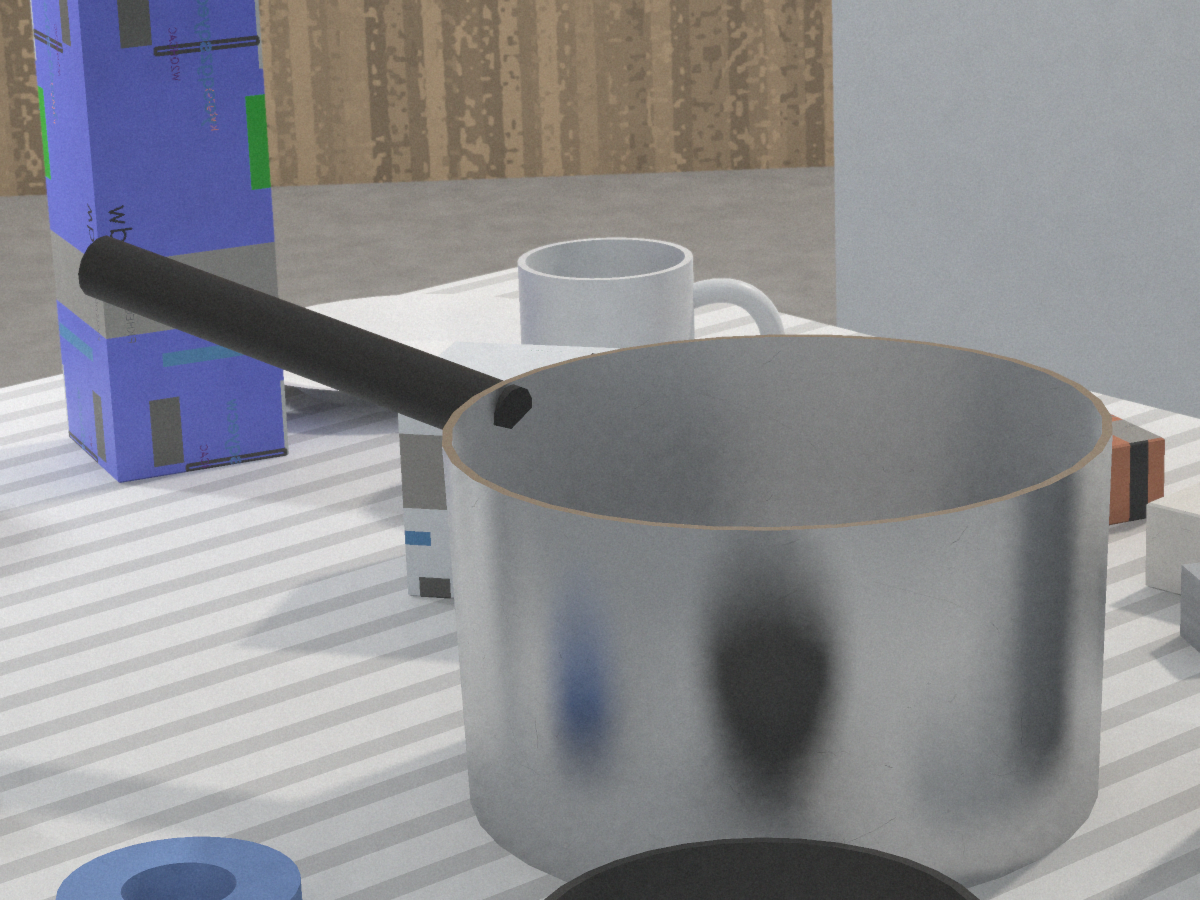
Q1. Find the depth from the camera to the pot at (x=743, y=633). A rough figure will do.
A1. Somewhere near 0.9 m.

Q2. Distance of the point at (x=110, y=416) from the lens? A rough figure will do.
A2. I'd say 1.3 m.

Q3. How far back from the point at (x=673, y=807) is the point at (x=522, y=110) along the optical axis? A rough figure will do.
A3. I'd say 3.7 m.

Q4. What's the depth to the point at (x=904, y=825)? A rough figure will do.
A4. Around 0.9 m.

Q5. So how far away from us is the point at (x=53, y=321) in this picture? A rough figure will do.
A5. That's 4.0 m.

